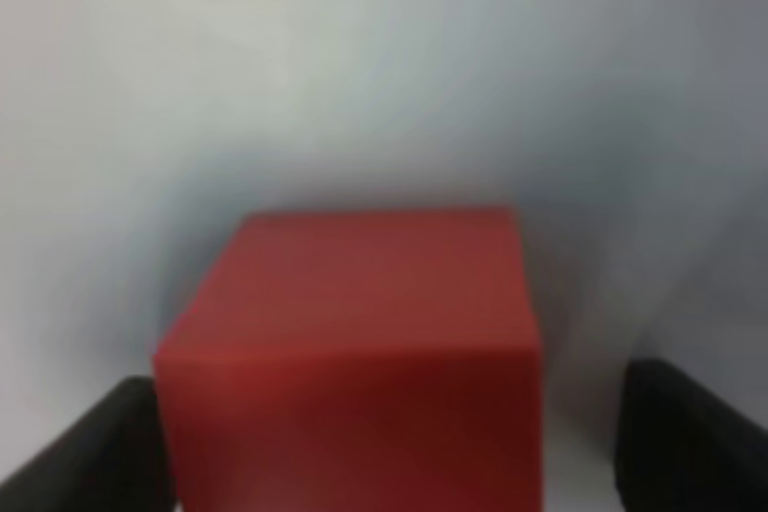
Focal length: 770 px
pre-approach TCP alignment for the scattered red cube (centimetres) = left by 0.4, up by 3.1
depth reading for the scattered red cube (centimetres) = 7.7
